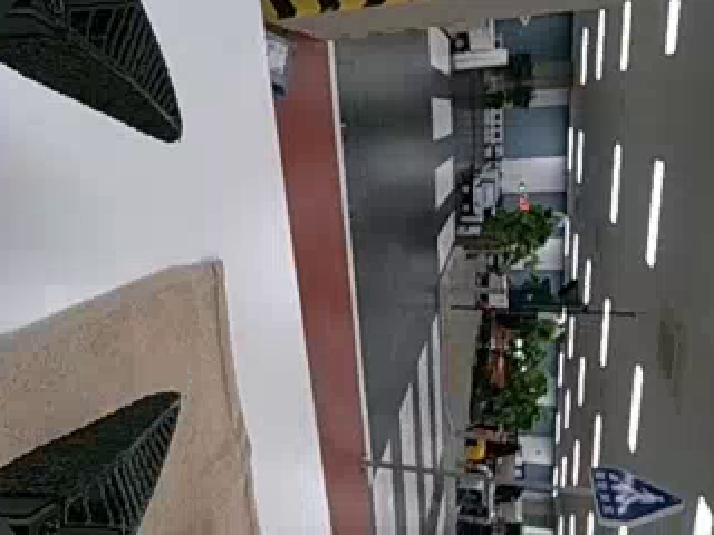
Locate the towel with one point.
(204, 377)
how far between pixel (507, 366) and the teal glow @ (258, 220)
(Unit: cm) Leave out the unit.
not in view
